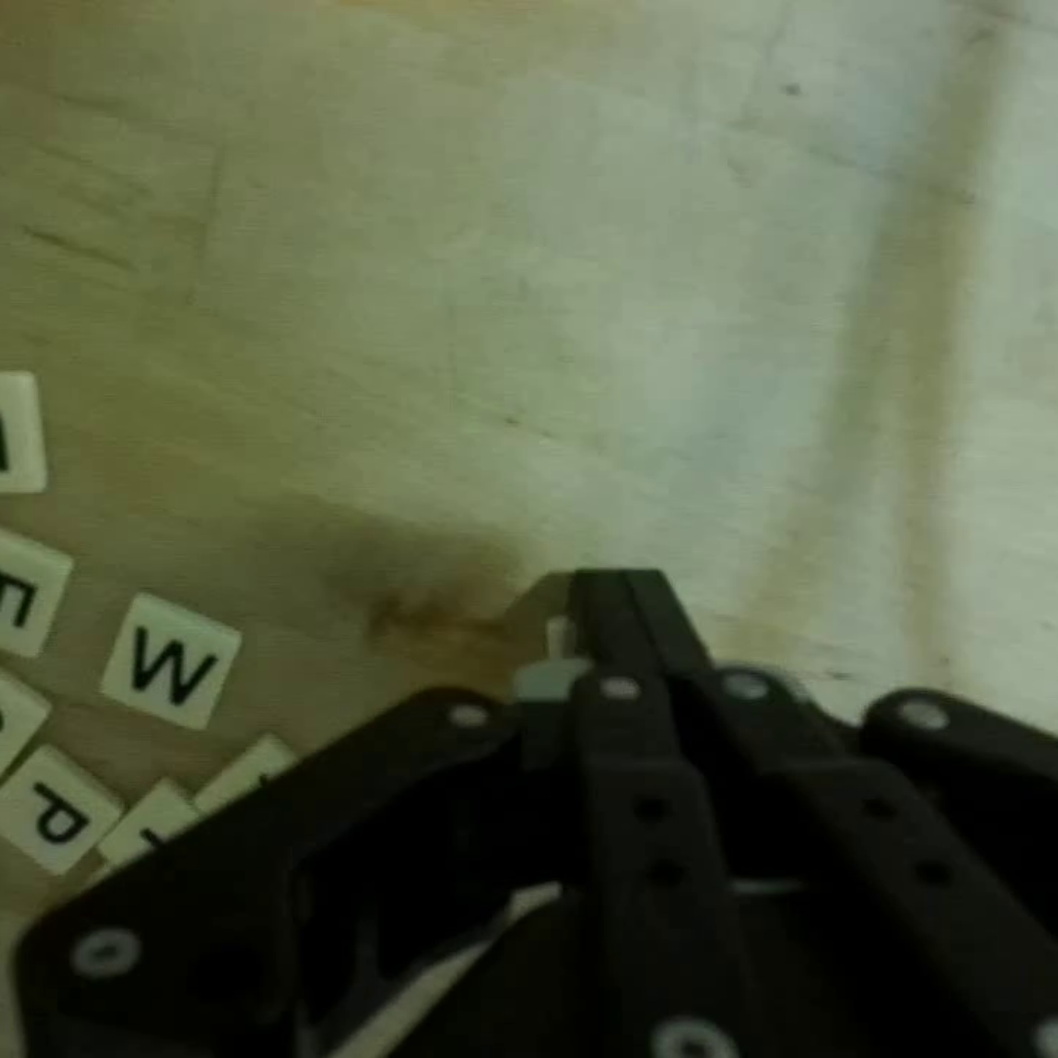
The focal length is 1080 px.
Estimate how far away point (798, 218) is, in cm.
15.5
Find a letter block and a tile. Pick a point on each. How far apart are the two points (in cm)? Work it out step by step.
Letter block: pixel (53, 810), depth ≈ 18.7 cm
Tile: pixel (2, 582), depth ≈ 17.3 cm
Difference across the image ≈ 4.0 cm
Depth difference = 18.7 - 17.3 = 1.4 cm
Total distance = √(difference across the image² + depth difference²) = √(4.0² + 1.4²) = 4.2 cm
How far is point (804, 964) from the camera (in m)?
0.087
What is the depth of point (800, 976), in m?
0.085
